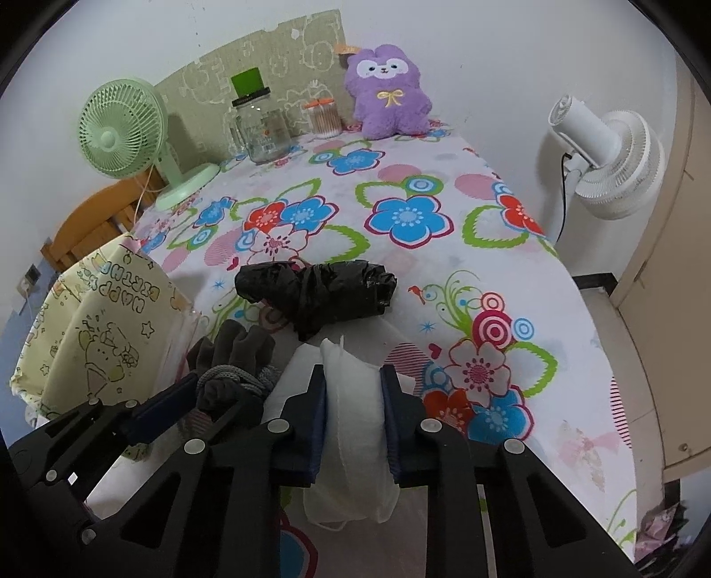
Q: Which of these is closer to the viewer: the purple plush toy at pixel (386,93) or the folded white cloth at pixel (350,444)?
A. the purple plush toy B. the folded white cloth
A: B
Q: how far away is the black plastic roll at pixel (318,293) from the camera in this shot
A. 168 mm B. 332 mm
A: A
Q: What's the camera depth reading for the desk at pixel (444,248)?
A. 211 mm B. 440 mm
A: A
